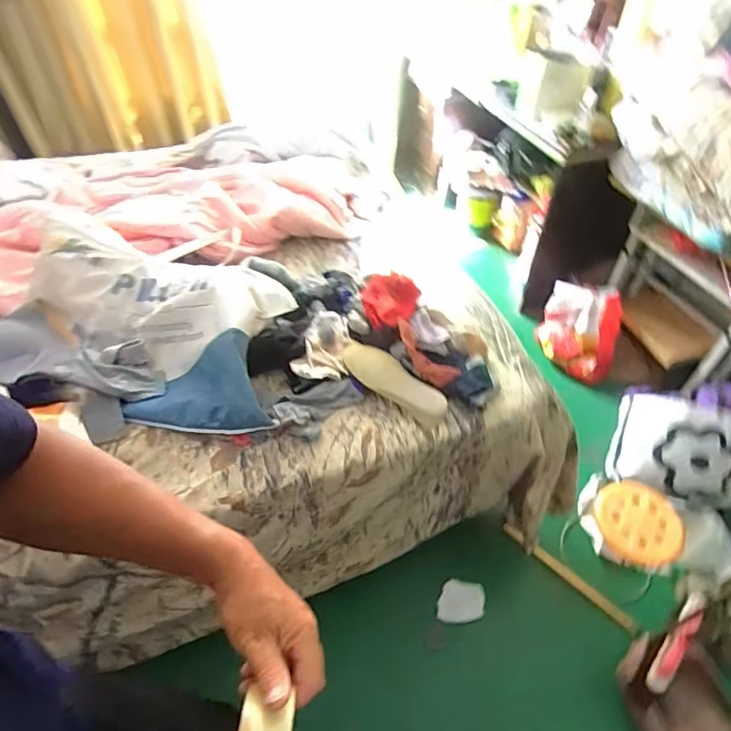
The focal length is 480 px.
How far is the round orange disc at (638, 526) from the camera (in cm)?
133.2
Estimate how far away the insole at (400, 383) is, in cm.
97.2
